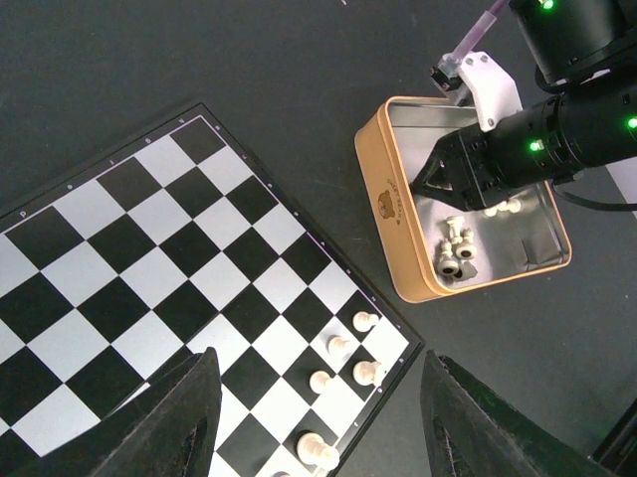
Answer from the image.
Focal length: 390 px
Can you tell how much farther the camera is from pixel (427, 461) than from pixel (45, 230) (inches)?
=> Estimated 2.9 inches.
Is pixel (530, 322) nearer the camera than pixel (598, 30), or is it the reverse?
=> Pixel (598, 30), by the look of it.
So which is further, pixel (494, 356) or pixel (614, 363)?
=> My answer is pixel (614, 363).
How far does pixel (589, 405) lie from the point of view of this shot (inches)?
=> Around 16.2 inches.
